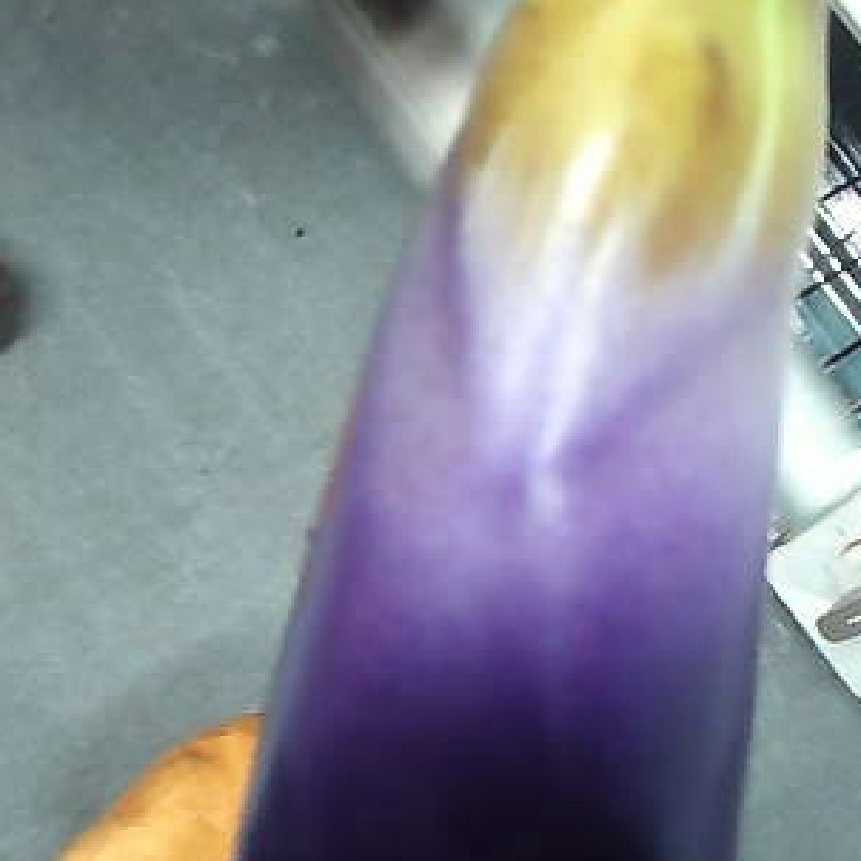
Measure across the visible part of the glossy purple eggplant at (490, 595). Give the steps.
Physical size ~ 3.2 cm
Edge pixels: (300, 578), (760, 621)
Apparent size = sqrt((760 - 300)**2 + (621 - 578)**2) = 462 px
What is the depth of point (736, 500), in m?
0.085
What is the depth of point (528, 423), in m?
0.080
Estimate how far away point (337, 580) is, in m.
0.083
